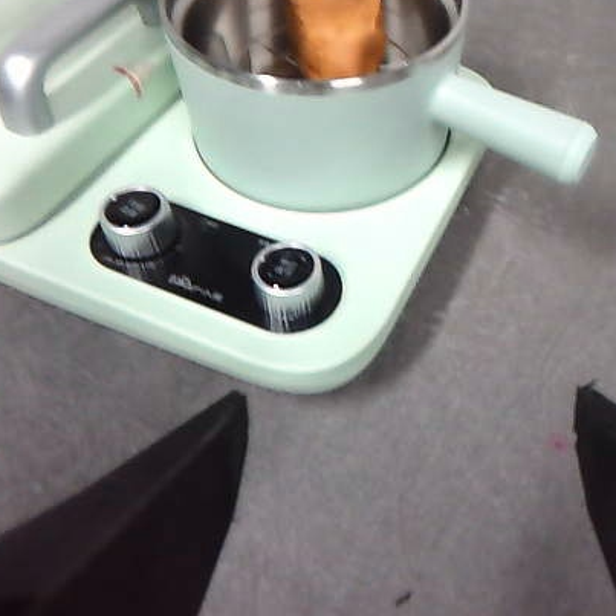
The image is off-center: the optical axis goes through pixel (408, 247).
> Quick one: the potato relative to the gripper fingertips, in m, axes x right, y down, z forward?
(-0.040, -0.140, 0.229)
